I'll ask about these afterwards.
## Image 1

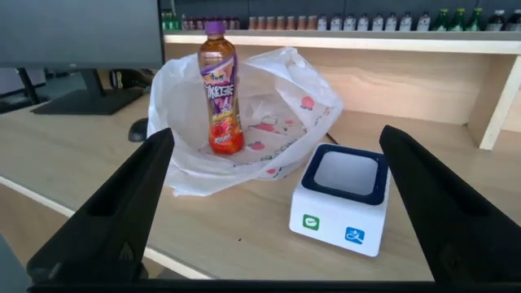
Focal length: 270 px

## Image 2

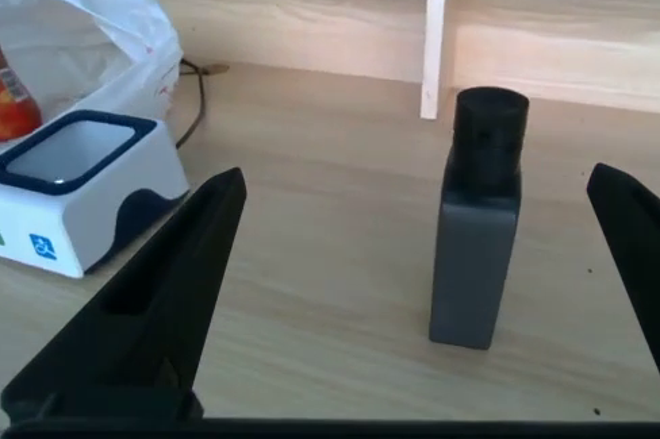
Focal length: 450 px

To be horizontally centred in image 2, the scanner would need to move right.
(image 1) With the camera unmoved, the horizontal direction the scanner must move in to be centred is left.
